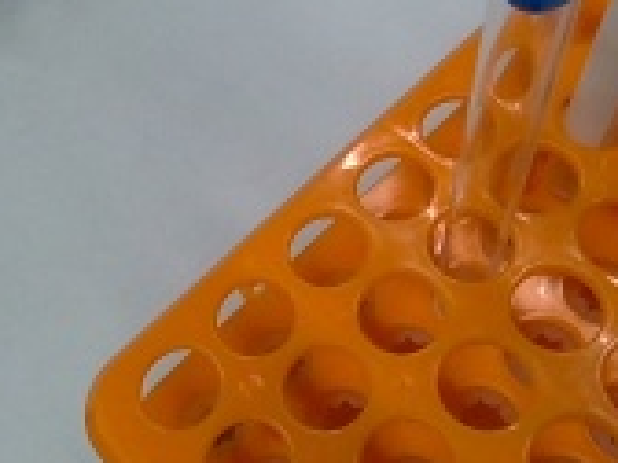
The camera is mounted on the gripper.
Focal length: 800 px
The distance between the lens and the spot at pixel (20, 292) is 25 cm.
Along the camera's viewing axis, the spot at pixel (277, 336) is 18 cm out.
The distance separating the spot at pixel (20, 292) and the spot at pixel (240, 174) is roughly 8 cm.
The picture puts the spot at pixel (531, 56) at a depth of 14 cm.
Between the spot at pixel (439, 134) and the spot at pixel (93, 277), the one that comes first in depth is the spot at pixel (439, 134).
